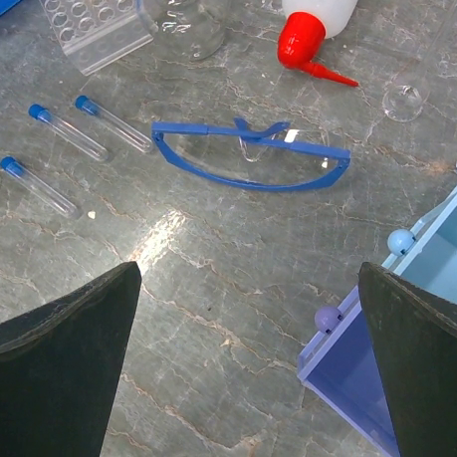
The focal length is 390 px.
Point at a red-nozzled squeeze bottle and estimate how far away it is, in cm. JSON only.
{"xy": [318, 7], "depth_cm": 30.5}
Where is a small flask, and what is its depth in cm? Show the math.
Pixel: (182, 12)
Endpoints: (141, 20), (225, 20)
Size in pixels = 225 - 141 = 84 px
True size: about 7.1 cm
Distance = focal length * true size / size in pixels = 390 * 7.1 / 84 = 33.0 cm
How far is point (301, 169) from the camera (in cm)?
32.6
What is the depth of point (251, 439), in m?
0.286
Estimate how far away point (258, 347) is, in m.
0.299
